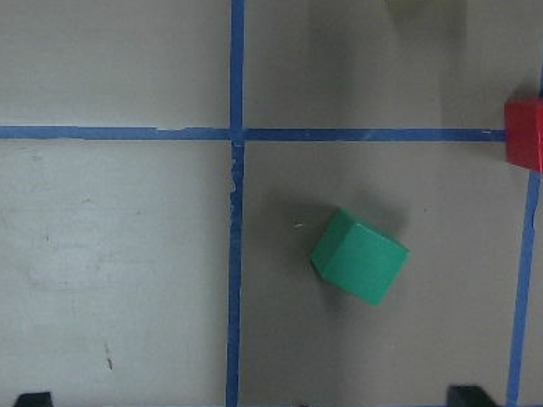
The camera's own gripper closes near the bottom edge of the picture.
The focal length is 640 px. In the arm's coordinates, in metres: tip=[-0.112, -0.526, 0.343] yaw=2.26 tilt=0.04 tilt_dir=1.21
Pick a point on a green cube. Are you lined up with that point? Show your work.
Green cube: pixel (355, 256)
Going straight down, the gripper lands at: (204, 179)
Error right in the picture ≈ 0.107 m
Error up in the picture ≈ -0.052 m
Picture right, in the arm's axes = (cos(yaw), sin(yaw)) = (cos(2.26), sin(2.26)) = (-0.636, 0.772)
Picture up, in the arm's axes = (-sin(yaw), cos(yaw)) = (-0.772, -0.636)
Move = error right · picture right + error up · picture up = 0.107 · (-0.636, 0.772) + (-0.052) · (-0.772, -0.636) = (-0.028, 0.116) m
Goal = tip + move = (-0.112, -0.526) + (-0.028, 0.116) = (-0.140, -0.410) m
Length of the move = √((-0.028)² + 0.116²) = 0.119 m
Lined up (within 0.02 m)? 0.119 ≥ 0.02, so no
